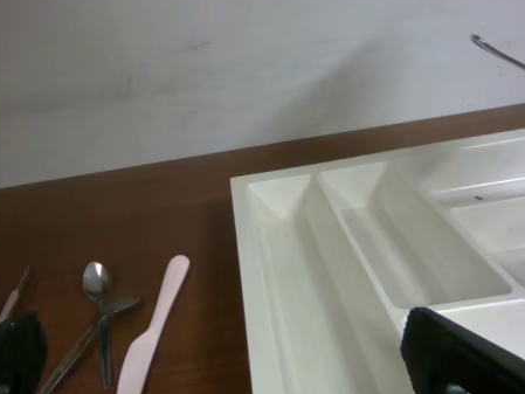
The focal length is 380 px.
To aim the arm at the pink knife at (138, 358), jog it 2.8 inches left and 6.9 inches down.
The lateral correction needed for the spoon at (97, 278) is to the left.
The spoon at (97, 278) lies ahead of the gripper tips, along the gripper axis, by 8.8 inches.
